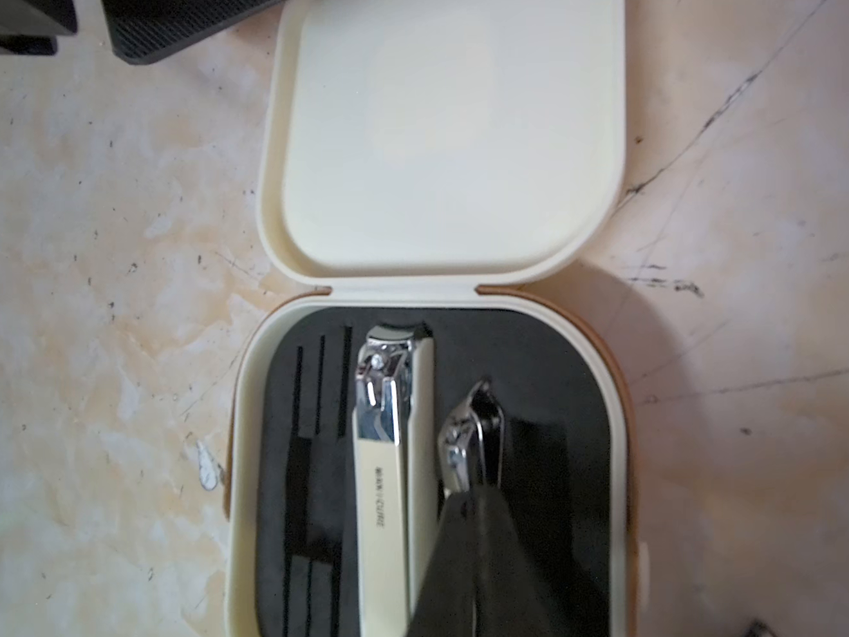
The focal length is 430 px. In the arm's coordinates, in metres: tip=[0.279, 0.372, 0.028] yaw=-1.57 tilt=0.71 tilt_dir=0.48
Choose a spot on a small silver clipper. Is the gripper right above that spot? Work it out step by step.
Small silver clipper: at (467, 437)
Going straight down, the gripper lands at: (494, 506)
Offset right in the image ≈ -0.001 m
Offset up in the image ≈ 0.019 m
Image right, in the arm's axes = (cos(yaw), sin(yaw)) = (cos(-1.57), sin(-1.57)) = (0.001, -1.000)
Image up, in the arm's axes = (-sin(yaw), cos(yaw)) = (1.000, 0.001)
Move = offset right * image right + offset up * image up = -0.001 * (0.001, -1.000) + 0.019 * (1.000, 0.001) = (0.019, 0.001) m
New position = tip + move = (0.279, 0.372) + (0.019, 0.001) = (0.298, 0.373) m
Distance to move = sqrt(0.019^2 + 0.001^2) = 0.019 m
Lined up (within 0.02 m)? 0.019 < 0.02, so yes
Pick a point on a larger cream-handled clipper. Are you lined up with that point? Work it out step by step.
Larger cream-handled clipper: at (388, 456)
Going straight down, the gripper lands at: (494, 506)
Offset right in the image ≈ -0.019 m
Offset up in the image ≈ 0.014 m
Image right, in the arm's axes = (cos(yaw), sin(yaw)) = (cos(-1.57), sin(-1.57)) = (0.001, -1.000)
Image up, in the arm's axes = (-sin(yaw), cos(yaw)) = (1.000, 0.001)
Move = offset right * image right + offset up * image up = -0.019 * (0.001, -1.000) + 0.014 * (1.000, 0.001) = (0.014, 0.019) m
New position = tip + move = (0.279, 0.372) + (0.014, 0.019) = (0.293, 0.391) m
Distance to move = sqrt(0.014^2 + 0.019^2) = 0.024 m
Lined up (within 0.02 m)? 0.024 >= 0.02, so no
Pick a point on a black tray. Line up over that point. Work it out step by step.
Black tray: at (544, 364)
Going straight down, the gripper lands at: (494, 506)
Offset right in the image ≈ 0.016 m
Offset up in the image ≈ 0.034 m
Image right, in the arm's axes = (cos(yaw), sin(yaw)) = (cos(-1.57), sin(-1.57)) = (0.001, -1.000)
Image up, in the arm's axes = (-sin(yaw), cos(yaw)) = (1.000, 0.001)
Move = offset right * image right + offset up * image up = 0.016 * (0.001, -1.000) + 0.034 * (1.000, 0.001) = (0.034, -0.016) m
New position = tip + move = (0.279, 0.372) + (0.034, -0.016) = (0.313, 0.356) m
Distance to move = sqrt(0.034^2 + (-0.016)^2) = 0.038 m
Lined up before moving (within 0.02 m)? 0.038 >= 0.02, so no
